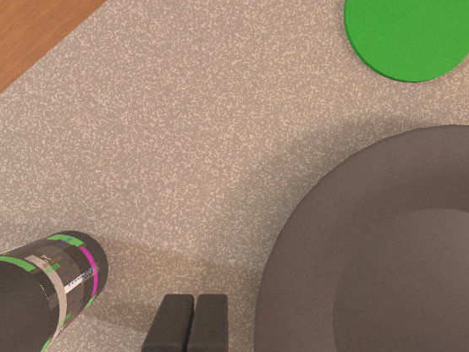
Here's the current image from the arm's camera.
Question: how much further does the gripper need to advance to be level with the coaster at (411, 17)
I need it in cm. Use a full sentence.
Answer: Measured along the approach axis, the fingertips are short of the coaster at (411, 17) by 11.5 centimeters.

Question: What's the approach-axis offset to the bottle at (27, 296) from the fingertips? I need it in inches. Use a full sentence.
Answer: Measured along the approach axis, the fingertips are short of the bottle at (27, 296) by 1.0 inches.

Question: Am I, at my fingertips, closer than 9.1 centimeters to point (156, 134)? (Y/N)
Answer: N

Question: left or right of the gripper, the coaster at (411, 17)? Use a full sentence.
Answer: To grasp the coaster at (411, 17), the jaws have to slide right.

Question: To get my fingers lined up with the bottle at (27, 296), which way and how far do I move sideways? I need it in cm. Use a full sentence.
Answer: The left-right offset of the bottle at (27, 296) with respect to the end effector is 7.2 centimeters left.

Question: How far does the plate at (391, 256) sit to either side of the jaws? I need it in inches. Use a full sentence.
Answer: Centering the tool tip on the plate at (391, 256) calls for a sideways translation of 4.8 inches right.

